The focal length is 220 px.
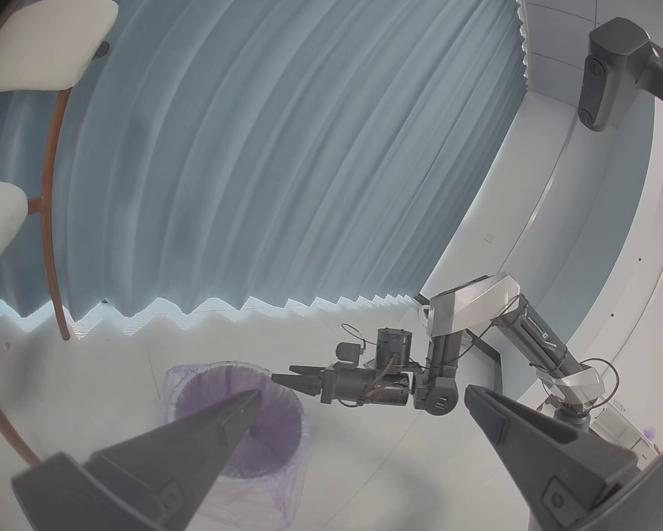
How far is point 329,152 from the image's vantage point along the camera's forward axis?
0.84 meters

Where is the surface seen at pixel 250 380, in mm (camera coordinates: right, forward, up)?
(-166, 390, -222)

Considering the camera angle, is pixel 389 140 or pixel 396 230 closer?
pixel 389 140

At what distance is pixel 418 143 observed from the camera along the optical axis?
1.09 m

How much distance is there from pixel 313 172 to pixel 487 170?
182.7cm

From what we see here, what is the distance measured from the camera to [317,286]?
1155 millimetres

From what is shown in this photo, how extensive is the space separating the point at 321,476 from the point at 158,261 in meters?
0.76

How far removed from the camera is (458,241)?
1.94m

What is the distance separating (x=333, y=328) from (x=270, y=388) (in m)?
0.72

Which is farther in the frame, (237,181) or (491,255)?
(491,255)

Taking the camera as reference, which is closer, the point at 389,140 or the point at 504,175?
the point at 389,140

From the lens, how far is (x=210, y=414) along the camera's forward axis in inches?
2.55

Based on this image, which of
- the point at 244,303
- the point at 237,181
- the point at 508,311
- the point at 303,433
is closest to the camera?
the point at 508,311

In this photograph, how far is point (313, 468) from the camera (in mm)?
425

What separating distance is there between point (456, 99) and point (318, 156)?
1018mm

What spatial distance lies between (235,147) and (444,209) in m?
1.56

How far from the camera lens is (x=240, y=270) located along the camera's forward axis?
83.5cm

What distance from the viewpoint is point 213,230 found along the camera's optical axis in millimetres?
699

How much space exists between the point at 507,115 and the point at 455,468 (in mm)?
2573

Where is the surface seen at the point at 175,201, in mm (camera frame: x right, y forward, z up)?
(-454, 564, 190)

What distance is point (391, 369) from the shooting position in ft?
0.94

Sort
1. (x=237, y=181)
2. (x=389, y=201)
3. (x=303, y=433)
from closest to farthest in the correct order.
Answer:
(x=303, y=433), (x=237, y=181), (x=389, y=201)

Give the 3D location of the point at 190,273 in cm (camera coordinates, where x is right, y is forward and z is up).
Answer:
(-46.4, 66.2, -2.0)
